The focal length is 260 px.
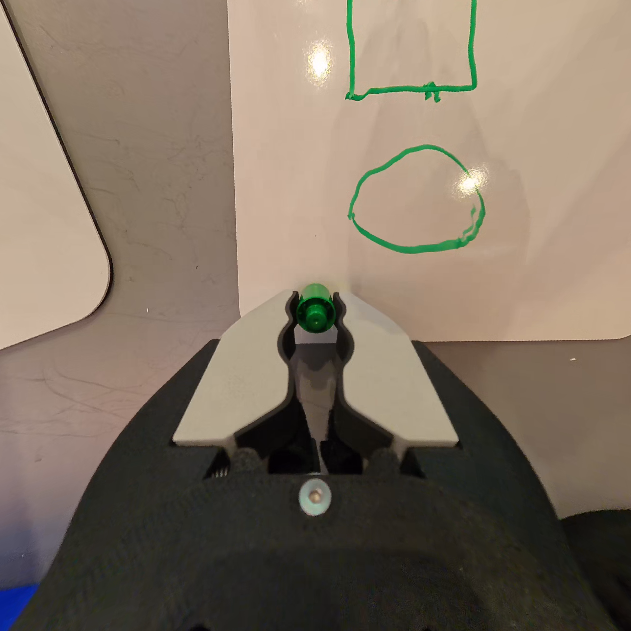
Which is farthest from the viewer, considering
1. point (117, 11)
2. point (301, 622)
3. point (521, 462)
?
point (117, 11)

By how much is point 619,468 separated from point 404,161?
21.6 cm

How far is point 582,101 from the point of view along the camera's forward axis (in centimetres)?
13.8

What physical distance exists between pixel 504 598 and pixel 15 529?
25.4cm

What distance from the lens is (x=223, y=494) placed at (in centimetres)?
4.9

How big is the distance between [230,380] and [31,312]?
15.0 cm

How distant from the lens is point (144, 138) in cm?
14.1

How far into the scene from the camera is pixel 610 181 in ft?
0.465

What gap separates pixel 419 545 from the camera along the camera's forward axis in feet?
0.142

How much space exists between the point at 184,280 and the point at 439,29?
7.36 inches

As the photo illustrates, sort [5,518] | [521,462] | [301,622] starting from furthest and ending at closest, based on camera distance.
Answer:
[5,518] → [521,462] → [301,622]

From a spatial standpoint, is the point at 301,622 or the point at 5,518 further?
the point at 5,518

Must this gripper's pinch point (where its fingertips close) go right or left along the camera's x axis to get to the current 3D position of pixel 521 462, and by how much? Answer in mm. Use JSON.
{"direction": "right", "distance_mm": 45}

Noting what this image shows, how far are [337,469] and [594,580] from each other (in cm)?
14.9

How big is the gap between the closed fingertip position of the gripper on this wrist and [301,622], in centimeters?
11.9

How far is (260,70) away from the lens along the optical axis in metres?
0.138

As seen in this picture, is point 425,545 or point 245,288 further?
point 245,288

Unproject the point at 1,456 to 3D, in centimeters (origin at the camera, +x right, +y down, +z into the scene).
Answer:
(-18.4, 8.3, 15.5)

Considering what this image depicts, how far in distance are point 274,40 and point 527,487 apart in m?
0.206

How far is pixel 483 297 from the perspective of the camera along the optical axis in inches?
5.80

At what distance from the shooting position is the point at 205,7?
0.136 m

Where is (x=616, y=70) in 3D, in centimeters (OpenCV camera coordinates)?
(15.6, -12.7, 13.7)

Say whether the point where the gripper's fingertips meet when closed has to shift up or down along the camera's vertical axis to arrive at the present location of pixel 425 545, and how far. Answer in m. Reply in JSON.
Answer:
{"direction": "down", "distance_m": 0.048}

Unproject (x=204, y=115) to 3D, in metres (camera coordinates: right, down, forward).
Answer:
(-0.059, -0.106, 0.140)

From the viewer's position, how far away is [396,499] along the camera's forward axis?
0.160 ft

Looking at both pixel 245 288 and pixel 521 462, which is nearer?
pixel 521 462

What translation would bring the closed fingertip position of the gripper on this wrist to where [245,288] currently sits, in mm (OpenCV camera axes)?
(-40, -5, 5)
